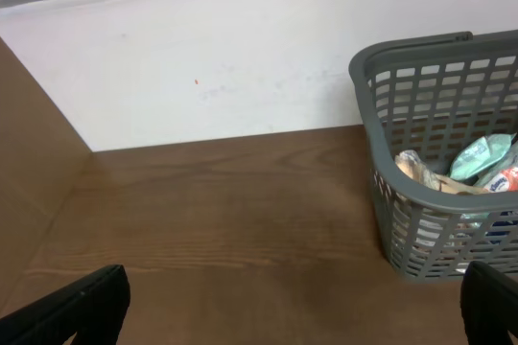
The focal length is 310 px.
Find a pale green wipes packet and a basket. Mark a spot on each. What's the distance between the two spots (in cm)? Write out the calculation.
Pale green wipes packet: pixel (482, 153), depth ≈ 51.2 cm
Basket: pixel (444, 85), depth ≈ 48.1 cm
Difference across the image ≈ 13.2 cm
Depth difference = 51.2 - 48.1 = 3.1 cm
Straight-line distance = sqrt(difference across the image^2 + depth difference^2) = sqrt(13.2^2 + 3.1^2) = 13.6 cm
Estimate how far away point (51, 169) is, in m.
0.695
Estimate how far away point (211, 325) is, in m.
0.494
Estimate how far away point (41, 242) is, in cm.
65.3
